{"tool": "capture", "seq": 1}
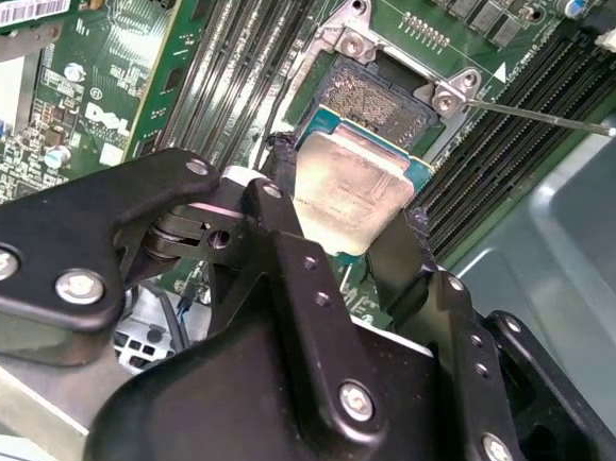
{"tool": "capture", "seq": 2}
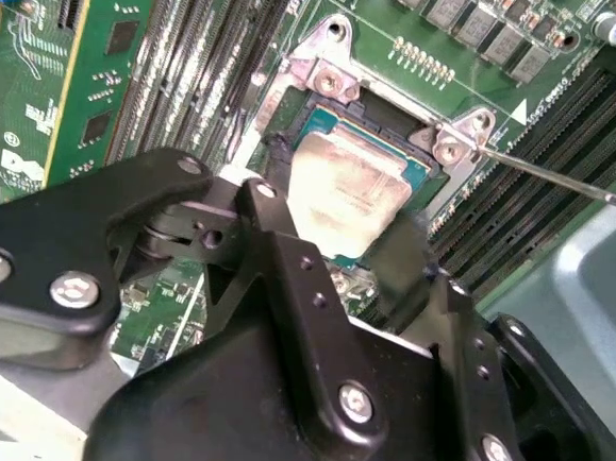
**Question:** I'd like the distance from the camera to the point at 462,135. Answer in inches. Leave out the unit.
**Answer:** 5.4

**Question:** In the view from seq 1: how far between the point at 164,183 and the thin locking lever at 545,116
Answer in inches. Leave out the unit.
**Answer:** 4.7

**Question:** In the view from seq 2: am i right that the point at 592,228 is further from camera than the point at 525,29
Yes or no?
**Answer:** yes

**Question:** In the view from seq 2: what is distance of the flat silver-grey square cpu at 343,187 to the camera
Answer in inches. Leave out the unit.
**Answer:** 5.7

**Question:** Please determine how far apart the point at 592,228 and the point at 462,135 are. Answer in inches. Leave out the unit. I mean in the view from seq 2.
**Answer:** 2.7

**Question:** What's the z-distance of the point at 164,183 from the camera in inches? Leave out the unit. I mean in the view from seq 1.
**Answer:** 3.7

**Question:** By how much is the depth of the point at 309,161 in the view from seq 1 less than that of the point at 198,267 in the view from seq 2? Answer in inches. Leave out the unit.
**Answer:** 1.7

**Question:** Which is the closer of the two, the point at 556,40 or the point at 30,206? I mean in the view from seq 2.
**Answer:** point at 30,206

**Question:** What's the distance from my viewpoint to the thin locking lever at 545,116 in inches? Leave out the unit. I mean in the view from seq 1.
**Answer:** 5.3

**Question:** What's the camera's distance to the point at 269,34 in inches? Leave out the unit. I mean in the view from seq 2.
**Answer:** 4.9

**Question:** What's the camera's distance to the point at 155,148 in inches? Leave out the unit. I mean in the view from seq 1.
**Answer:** 7.6

